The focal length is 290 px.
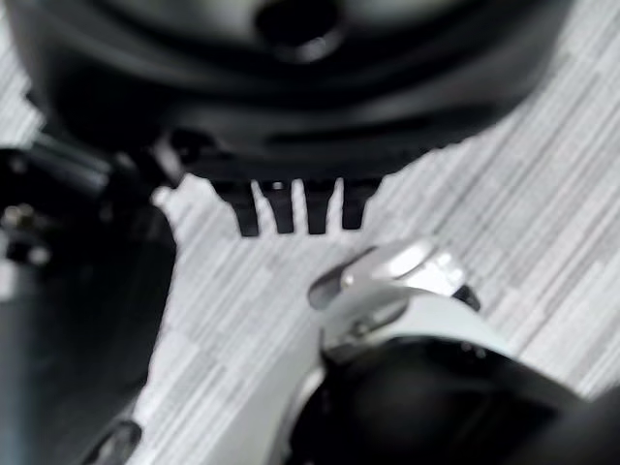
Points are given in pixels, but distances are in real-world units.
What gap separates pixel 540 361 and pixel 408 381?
2.374 ft

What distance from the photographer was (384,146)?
6.0cm

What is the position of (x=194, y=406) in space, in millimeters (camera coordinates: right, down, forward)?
(-232, 333, 592)

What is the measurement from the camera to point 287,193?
10.9 centimetres

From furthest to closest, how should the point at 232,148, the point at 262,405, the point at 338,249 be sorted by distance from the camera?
the point at 338,249 > the point at 262,405 > the point at 232,148

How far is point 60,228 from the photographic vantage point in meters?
0.069

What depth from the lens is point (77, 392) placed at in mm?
77

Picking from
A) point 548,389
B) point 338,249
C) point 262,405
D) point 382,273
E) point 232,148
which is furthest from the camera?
point 338,249

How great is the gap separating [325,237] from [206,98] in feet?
1.812

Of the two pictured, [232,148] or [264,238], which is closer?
[232,148]

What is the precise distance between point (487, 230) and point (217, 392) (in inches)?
25.22

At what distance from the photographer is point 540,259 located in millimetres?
604

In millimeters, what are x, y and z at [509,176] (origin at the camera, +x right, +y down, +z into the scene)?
(405, -132, 593)

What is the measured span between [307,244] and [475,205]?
35.1cm

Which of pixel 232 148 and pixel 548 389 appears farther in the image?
pixel 548 389

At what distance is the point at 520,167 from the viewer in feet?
1.937

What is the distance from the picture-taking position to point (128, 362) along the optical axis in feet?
0.297

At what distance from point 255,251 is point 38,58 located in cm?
56.3

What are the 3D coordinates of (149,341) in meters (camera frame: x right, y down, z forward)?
(-0.052, 0.033, 0.096)

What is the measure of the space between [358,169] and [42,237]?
0.076m

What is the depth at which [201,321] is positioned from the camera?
587 mm

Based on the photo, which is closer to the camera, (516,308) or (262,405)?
(262,405)

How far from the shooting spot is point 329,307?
0.169 metres
